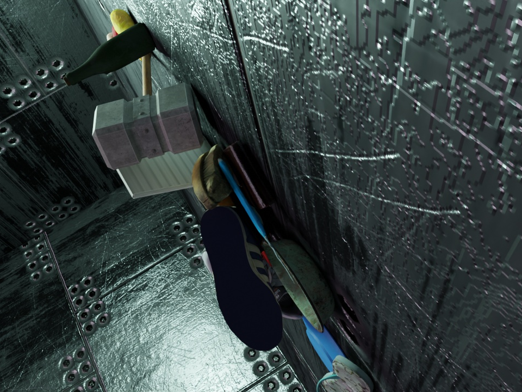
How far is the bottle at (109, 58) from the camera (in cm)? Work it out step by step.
Opposite edges: (66, 83), (151, 34)
Real size across the view ≈ 17.9 cm
Size in the image = √((151 − 66)² + (83 − 34)²) = 98 px
Focal length ≈ 500 px
Depth = focal length × real size ÷ size in the image = 500 × 17.9 ÷ 98 = 91.3 cm
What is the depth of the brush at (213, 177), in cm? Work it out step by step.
Opposite edges: (215, 144), (231, 206)
Real size across the view ≈ 9.9 cm
Size in the image = √((231 − 215)² + (206 − 144)²) = 64 px
Depth = focal length × real size ÷ size in the image = 500 × 9.9 ÷ 64 = 77.3 cm
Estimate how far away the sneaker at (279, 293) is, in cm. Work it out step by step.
Opposite edges: (201, 255), (303, 316)
Real size across the view ≈ 22.6 cm
Size in the image = √((303 − 201)² + (316 − 255)²) = 119 px
Depth = focal length × real size ÷ size in the image = 500 × 22.6 ÷ 119 = 95.0 cm
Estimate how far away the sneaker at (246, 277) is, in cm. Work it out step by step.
Opposite edges: (220, 205), (263, 350)
Real size across the view ≈ 24.5 cm
Size in the image = √((263 − 220)² + (350 − 205)²) = 151 px
Depth = focal length × real size ÷ size in the image = 500 × 24.5 ÷ 151 = 81.1 cm
